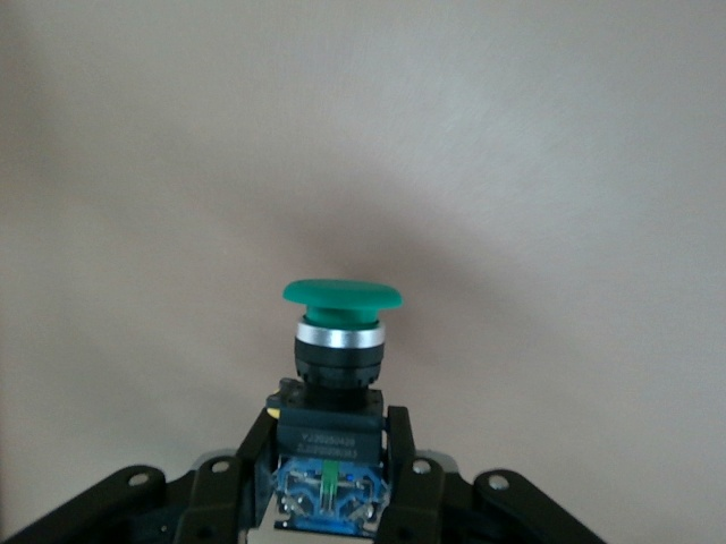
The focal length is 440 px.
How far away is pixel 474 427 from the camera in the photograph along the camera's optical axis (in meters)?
0.310

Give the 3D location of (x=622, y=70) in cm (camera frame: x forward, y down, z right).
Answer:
(25.0, -11.7, 14.8)

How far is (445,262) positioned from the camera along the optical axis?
11.31 inches

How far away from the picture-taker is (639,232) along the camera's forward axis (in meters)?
0.268

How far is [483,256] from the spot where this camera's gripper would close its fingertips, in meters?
0.164

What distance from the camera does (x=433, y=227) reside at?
28.3 centimetres

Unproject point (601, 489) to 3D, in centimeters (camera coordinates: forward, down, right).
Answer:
(30.8, 15.3, 16.7)

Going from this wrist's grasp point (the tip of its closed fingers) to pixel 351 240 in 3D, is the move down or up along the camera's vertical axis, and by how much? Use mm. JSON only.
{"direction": "up", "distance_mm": 82}

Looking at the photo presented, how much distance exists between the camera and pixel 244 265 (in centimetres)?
30.6

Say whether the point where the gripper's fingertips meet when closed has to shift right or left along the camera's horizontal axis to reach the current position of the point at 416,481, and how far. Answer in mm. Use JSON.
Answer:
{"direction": "right", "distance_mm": 24}

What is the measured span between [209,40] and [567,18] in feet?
0.710

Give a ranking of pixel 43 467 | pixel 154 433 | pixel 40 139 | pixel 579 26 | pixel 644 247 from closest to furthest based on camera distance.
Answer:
pixel 579 26 → pixel 644 247 → pixel 40 139 → pixel 154 433 → pixel 43 467

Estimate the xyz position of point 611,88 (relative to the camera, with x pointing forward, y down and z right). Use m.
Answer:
(0.253, -0.108, 0.143)

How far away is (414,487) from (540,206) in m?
0.212

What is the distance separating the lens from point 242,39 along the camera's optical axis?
0.273 m

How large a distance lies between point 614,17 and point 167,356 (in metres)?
0.366

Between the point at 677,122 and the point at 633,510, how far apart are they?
0.860ft

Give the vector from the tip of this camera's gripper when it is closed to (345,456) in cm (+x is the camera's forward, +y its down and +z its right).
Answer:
(-3.0, -0.4, 0.5)

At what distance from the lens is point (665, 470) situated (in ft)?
0.981

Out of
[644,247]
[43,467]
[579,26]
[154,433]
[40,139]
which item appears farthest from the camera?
[43,467]

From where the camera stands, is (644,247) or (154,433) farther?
(154,433)

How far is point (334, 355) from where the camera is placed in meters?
0.136

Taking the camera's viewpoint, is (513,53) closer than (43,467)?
Yes

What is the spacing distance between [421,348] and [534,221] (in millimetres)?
112

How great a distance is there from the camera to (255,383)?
1.067 feet

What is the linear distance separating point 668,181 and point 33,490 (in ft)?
1.770

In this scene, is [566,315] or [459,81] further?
[566,315]
